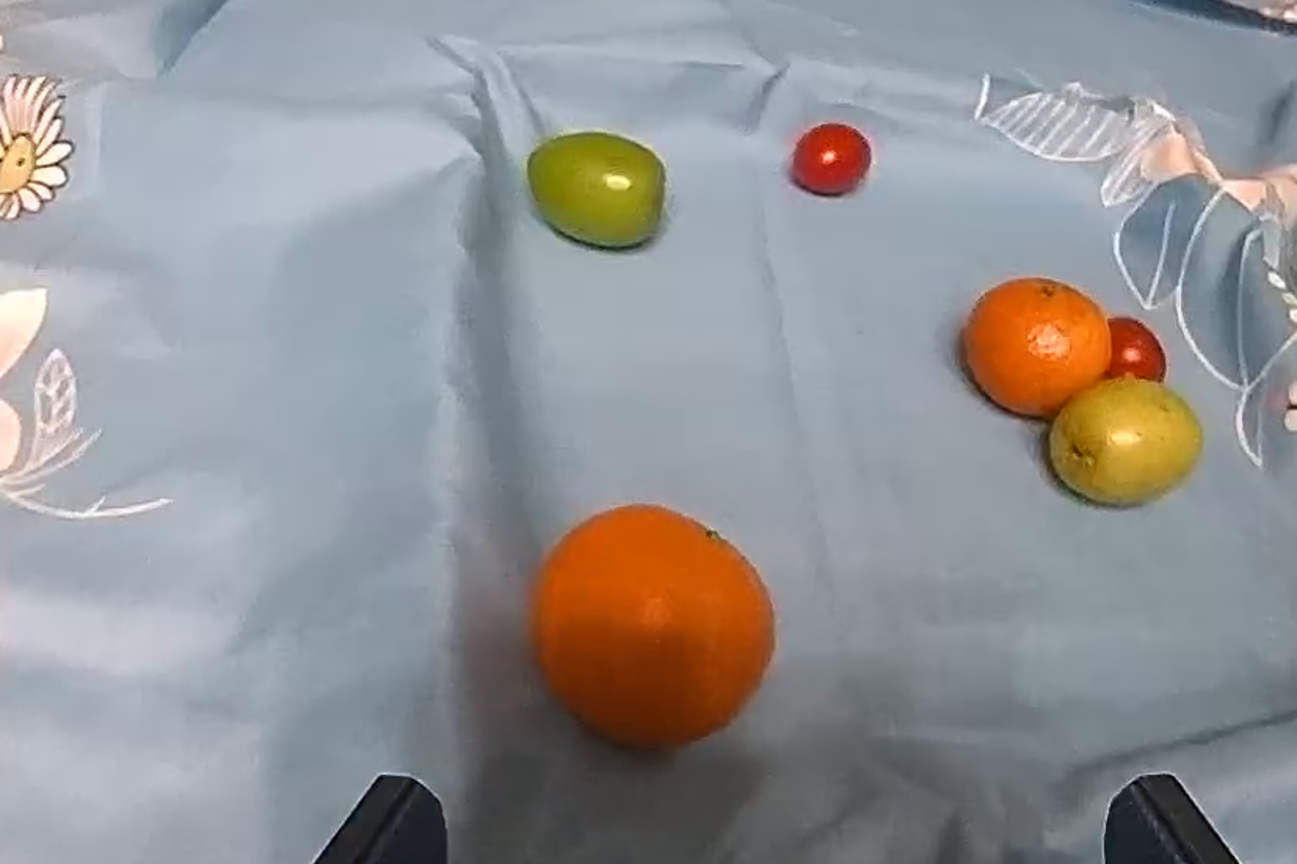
* **deeper of the small red tomato and the green fruit @ (596, 188):** The small red tomato.
* **deeper of the yellow-green fruit @ (1122, 442) and the blue cloth:** The yellow-green fruit.
* **width across the large orange:** 0.044 m.
